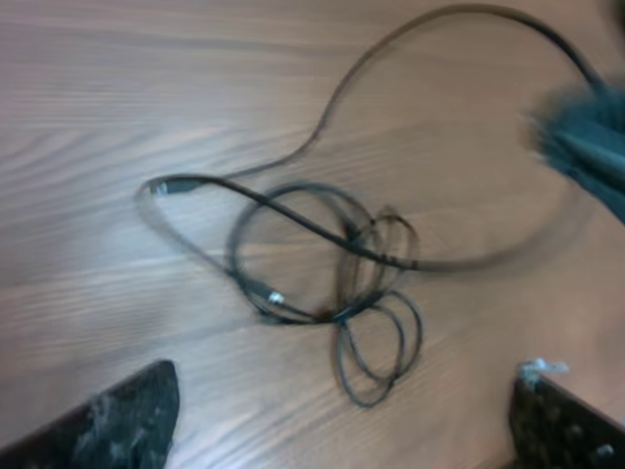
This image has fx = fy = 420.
The spot at [594, 275] — depth, in inches? Number only. Answer: 27.4
Of the two, the spot at [619, 418] and the spot at [242, 373], which is closest to the camera? Answer: spot at [242, 373]
Please tell me the depth of the spot at [387, 167] as seen from the camera. [inches] Number only. Answer: 20.5
Estimate depth: the spot at [76, 77]. [inches] Number only. Answer: 15.1
Estimate, in the real 3D scene, the distance from the spot at [594, 275] to the spot at [619, 418]. [inches] Number only. Answer: 10.3
How far is it from the spot at [563, 51] over to the spot at [76, 77], in inches? Number only. Answer: 29.3
